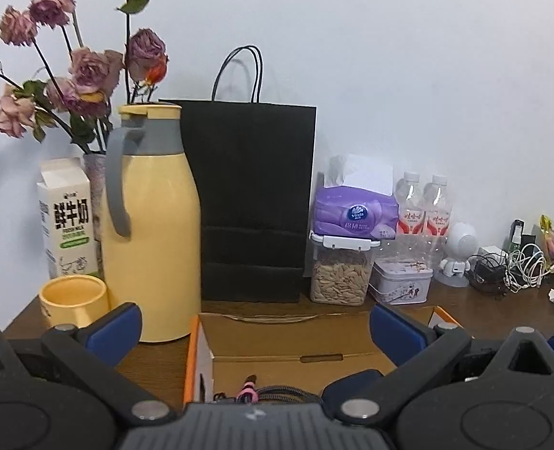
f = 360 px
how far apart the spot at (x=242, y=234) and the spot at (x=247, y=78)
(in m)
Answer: 0.284 meters.
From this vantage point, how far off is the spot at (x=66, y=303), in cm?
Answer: 43.2 centimeters.
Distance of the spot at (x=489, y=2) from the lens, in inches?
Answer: 23.7 inches.
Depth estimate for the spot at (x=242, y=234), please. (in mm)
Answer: 574 millimeters.
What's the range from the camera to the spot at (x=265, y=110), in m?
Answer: 0.525 meters.
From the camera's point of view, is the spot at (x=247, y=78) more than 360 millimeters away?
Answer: Yes.
